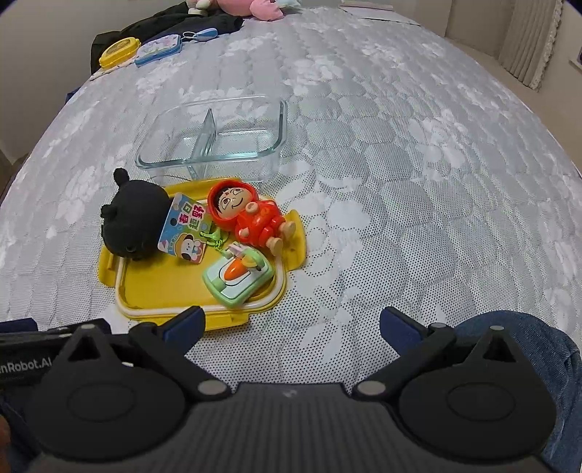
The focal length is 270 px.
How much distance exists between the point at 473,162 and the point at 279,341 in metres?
0.383

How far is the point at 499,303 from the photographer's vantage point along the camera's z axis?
235mm

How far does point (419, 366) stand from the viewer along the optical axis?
0.213ft

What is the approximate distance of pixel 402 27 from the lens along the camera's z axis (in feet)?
2.393

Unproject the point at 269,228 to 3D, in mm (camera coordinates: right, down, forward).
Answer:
(-20, -17, 247)

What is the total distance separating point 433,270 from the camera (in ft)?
0.861

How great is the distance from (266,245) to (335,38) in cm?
73.0

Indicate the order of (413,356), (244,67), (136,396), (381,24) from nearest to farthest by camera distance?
(136,396)
(413,356)
(244,67)
(381,24)

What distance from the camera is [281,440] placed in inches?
1.64

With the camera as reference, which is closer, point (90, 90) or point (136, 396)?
point (136, 396)

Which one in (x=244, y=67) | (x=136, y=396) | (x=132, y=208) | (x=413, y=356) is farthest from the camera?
(x=244, y=67)

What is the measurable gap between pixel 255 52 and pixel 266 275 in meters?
0.620

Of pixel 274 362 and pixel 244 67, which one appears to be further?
pixel 244 67

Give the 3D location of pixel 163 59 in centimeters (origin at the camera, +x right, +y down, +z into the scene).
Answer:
(-38.0, -56.1, 60.1)

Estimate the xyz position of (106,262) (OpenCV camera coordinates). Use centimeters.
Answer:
(-21.1, 1.6, 25.9)

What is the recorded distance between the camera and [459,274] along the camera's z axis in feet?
0.850

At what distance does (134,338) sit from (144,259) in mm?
231

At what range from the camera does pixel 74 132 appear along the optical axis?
0.459 m

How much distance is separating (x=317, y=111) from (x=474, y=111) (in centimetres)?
34.7

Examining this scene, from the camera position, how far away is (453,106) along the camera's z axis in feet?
1.410

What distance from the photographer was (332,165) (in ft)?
1.122

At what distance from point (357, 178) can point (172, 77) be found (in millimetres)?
518

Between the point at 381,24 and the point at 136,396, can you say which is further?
the point at 381,24
